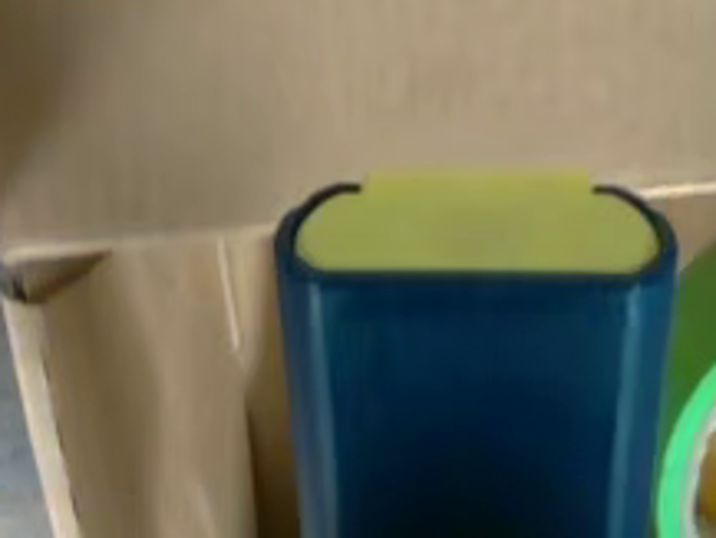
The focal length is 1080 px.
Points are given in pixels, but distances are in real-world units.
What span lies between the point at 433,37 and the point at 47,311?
6.4 centimetres

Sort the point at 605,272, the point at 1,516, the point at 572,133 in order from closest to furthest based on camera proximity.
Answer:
the point at 605,272 < the point at 572,133 < the point at 1,516

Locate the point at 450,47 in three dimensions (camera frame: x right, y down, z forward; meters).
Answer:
(0.013, -0.029, 0.143)

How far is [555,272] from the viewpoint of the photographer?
0.066 metres

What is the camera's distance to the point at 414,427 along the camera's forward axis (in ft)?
0.230

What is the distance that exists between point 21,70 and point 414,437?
100 mm

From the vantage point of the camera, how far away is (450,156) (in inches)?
5.62

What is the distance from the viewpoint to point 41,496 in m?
0.262

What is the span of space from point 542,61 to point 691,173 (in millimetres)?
25

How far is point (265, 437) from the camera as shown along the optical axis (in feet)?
0.819

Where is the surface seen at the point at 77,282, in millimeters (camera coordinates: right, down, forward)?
(-40, 2, 161)

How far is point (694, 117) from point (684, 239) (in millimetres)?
94

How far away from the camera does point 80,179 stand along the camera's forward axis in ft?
0.489

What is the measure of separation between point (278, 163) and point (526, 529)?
8.3 centimetres

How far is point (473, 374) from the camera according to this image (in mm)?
68

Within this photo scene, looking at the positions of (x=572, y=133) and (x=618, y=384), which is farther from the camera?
(x=572, y=133)

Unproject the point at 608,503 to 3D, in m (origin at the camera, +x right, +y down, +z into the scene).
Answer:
(0.017, 0.016, 0.071)

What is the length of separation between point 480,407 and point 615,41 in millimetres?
85

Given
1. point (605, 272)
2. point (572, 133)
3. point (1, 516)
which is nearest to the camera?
point (605, 272)

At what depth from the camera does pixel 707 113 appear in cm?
13.8

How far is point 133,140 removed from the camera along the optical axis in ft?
0.487

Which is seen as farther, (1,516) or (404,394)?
(1,516)
